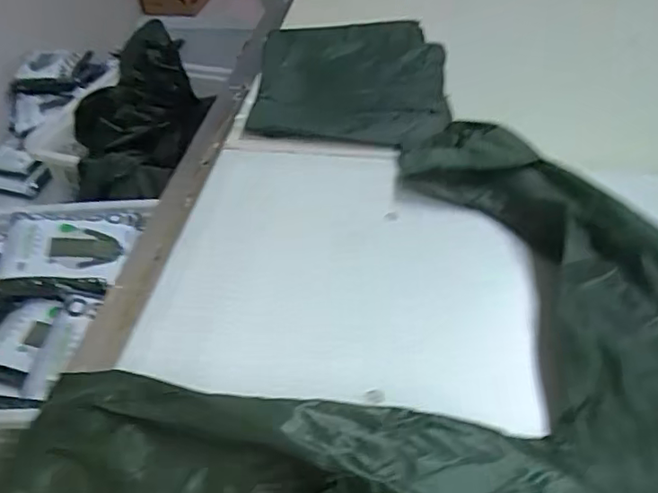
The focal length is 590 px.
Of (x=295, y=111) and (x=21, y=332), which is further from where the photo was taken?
(x=21, y=332)

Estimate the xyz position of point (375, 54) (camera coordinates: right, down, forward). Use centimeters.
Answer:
(7.6, -31.7, 97.2)

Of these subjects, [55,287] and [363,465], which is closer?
[363,465]

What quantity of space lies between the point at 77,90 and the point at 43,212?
0.866 m

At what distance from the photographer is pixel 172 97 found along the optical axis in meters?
1.645

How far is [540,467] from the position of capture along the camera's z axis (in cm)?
41.4

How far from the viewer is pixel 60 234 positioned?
3.993ft

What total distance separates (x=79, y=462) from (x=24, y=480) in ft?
0.134

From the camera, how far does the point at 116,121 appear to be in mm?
1500

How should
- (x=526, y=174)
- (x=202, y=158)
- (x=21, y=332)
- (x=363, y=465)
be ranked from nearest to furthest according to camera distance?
(x=363, y=465)
(x=526, y=174)
(x=202, y=158)
(x=21, y=332)

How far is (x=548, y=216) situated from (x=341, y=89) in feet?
1.292

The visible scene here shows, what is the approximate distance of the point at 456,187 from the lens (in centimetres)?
68.9

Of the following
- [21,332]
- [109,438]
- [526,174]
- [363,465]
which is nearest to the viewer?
[363,465]

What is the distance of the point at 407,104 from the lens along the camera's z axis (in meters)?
0.821

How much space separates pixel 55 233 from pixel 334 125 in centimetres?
72.6

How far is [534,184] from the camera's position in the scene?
0.653 metres

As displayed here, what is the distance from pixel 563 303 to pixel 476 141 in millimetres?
285

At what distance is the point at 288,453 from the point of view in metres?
0.422

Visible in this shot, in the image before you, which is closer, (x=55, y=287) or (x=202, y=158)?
(x=202, y=158)

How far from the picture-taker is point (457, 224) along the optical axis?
67.1 cm

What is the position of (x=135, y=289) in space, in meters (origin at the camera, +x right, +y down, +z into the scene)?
(-0.200, 0.045, 0.601)

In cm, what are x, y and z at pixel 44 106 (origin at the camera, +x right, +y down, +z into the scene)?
(-99.4, -49.2, 201.3)

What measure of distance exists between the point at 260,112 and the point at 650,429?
0.595 m
